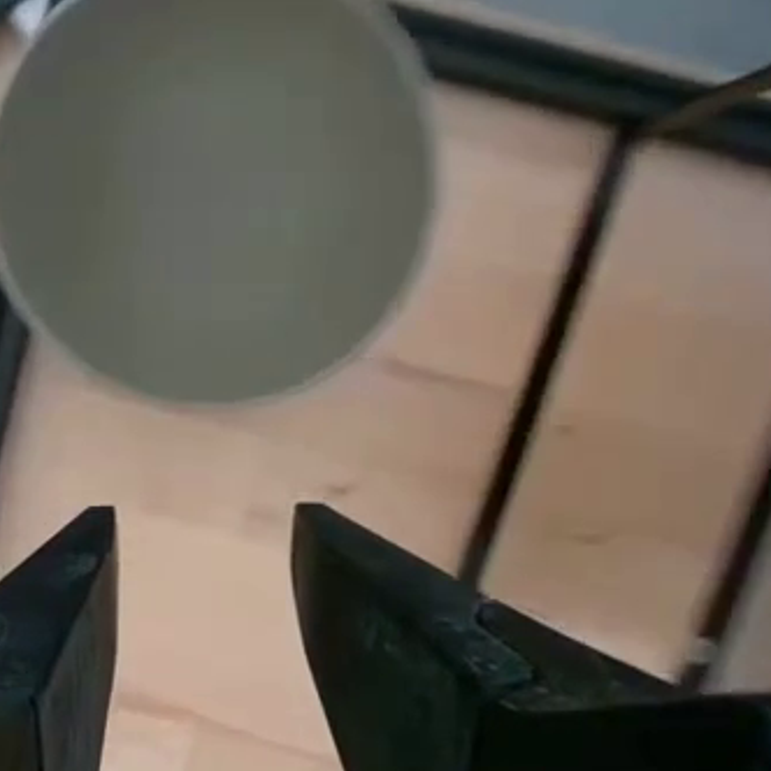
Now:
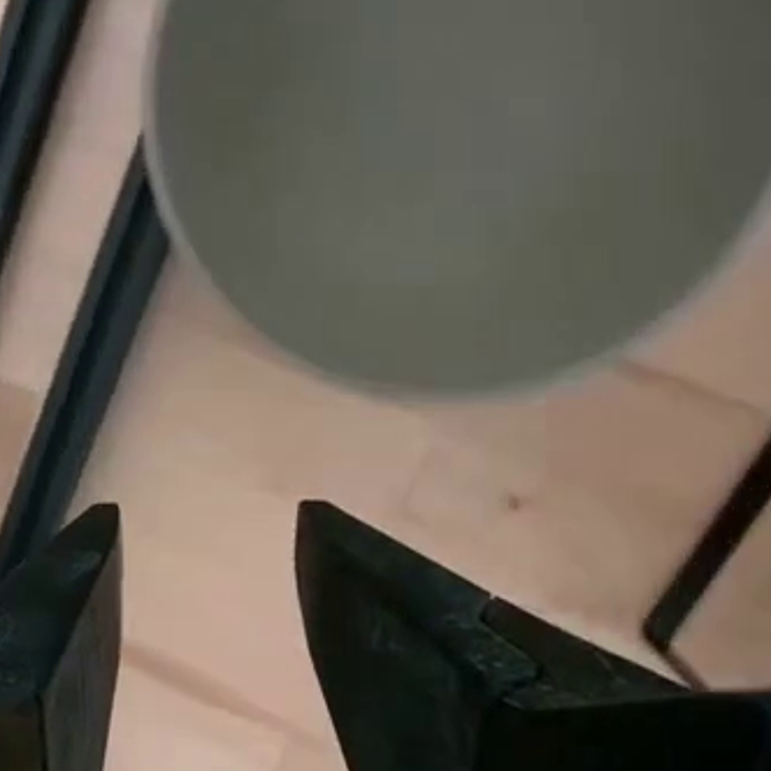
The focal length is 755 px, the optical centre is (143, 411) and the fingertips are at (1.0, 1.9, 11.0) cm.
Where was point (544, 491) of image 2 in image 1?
[360, 475]
